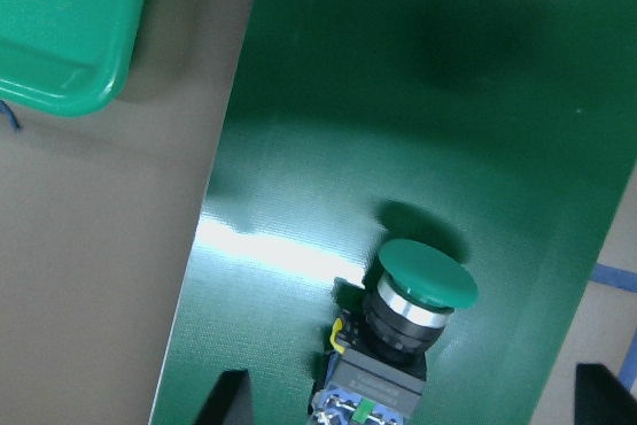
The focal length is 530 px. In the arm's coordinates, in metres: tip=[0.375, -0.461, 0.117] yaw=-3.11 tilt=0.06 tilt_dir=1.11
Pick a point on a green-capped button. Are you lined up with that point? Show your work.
Green-capped button: at (427, 275)
Spot straight below the gripper: (405, 342)
Offset right in the picture ~ 0.008 m
Offset up in the picture ~ 0.023 m
Picture right, in the arm's axes = (cos(yaw), sin(yaw)) = (cos(-3.11), sin(-3.11)) = (-1.000, -0.032)
Picture up, in the arm's axes = (-sin(yaw), cos(yaw)) = (0.032, -1.000)
Move = offset right * picture right + offset up * picture up = 0.008 * (-1.000, -0.032) + 0.023 * (0.032, -1.000) = (-0.007, -0.023) m
Target = tip + move = (0.375, -0.461) + (-0.007, -0.023) = (0.368, -0.484) m
Length of the move = sqrt((-0.007)**2 + (-0.023)**2) = 0.024 m
Lined up (within 0.02 m)? 0.024 >= 0.02, so no
